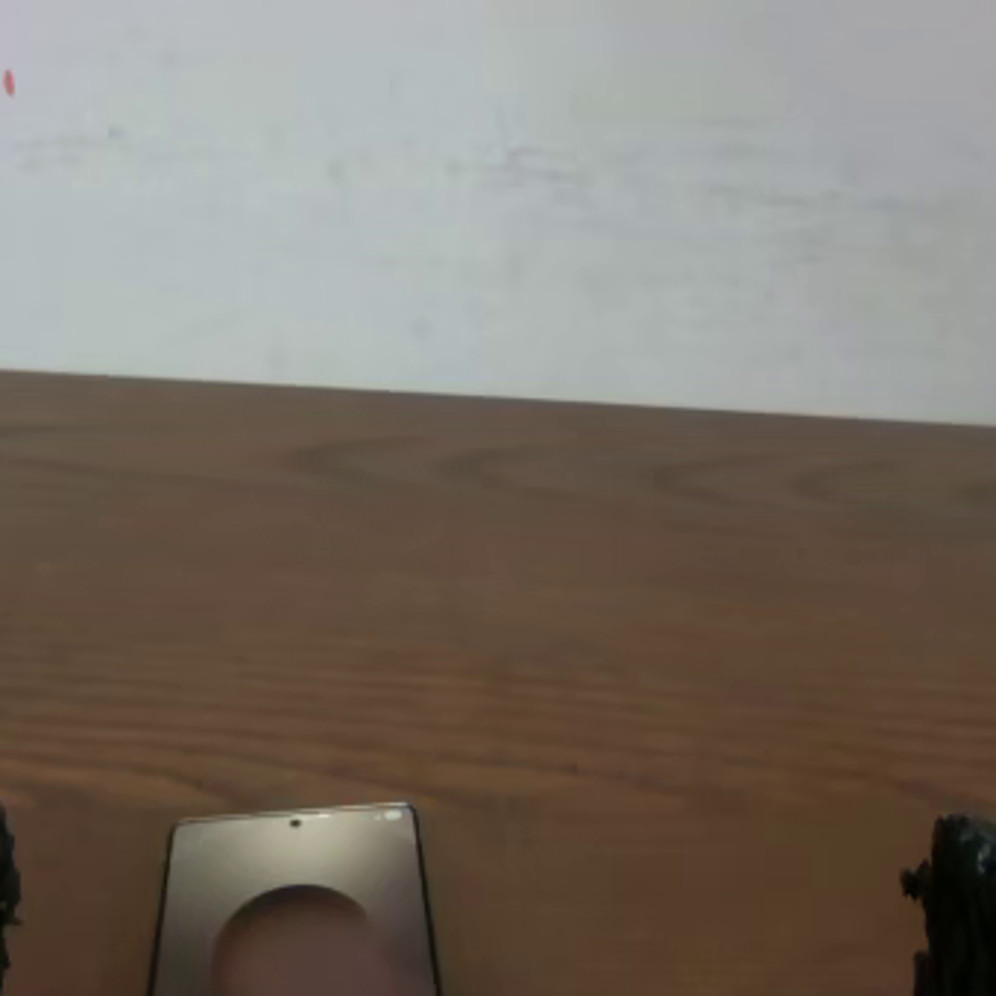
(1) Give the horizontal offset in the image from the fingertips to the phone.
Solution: 5.3 centimetres left
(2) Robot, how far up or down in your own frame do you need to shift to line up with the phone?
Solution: 15.0 centimetres down
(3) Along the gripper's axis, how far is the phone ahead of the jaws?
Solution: 11.5 centimetres
